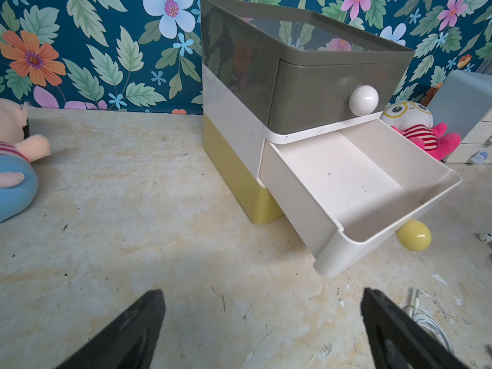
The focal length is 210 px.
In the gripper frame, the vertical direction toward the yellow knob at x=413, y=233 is down.
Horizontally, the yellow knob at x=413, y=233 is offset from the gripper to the right.
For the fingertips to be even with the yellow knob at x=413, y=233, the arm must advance 8.9 cm.
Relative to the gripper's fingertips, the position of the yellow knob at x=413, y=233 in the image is higher.
